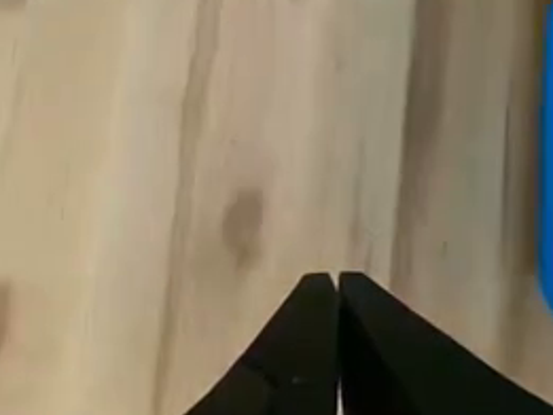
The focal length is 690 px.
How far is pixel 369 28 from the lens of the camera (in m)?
0.308

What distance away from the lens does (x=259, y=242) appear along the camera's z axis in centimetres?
29.7

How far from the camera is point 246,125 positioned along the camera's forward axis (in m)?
0.305

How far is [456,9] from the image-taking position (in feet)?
1.003

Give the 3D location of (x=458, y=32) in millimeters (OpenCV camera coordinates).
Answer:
(81, -78, 304)

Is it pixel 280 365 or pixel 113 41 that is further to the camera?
pixel 113 41

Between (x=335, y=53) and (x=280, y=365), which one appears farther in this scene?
(x=335, y=53)

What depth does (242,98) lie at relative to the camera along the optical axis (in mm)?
307

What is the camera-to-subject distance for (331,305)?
91mm

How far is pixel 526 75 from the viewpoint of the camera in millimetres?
299

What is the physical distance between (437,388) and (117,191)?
25.3 cm

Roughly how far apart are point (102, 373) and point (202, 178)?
93mm

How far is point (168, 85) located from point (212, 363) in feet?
0.408

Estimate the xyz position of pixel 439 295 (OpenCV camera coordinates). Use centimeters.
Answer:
(6.8, 3.6, 28.8)

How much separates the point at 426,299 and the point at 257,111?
0.110 m

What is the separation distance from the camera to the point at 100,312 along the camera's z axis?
297mm

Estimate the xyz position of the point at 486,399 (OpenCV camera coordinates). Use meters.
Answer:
(0.020, 0.018, 0.067)

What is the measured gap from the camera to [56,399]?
0.963 feet

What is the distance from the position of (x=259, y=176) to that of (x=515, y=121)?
0.373 ft

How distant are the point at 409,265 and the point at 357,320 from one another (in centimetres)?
20.9

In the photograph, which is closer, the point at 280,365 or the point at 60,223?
the point at 280,365
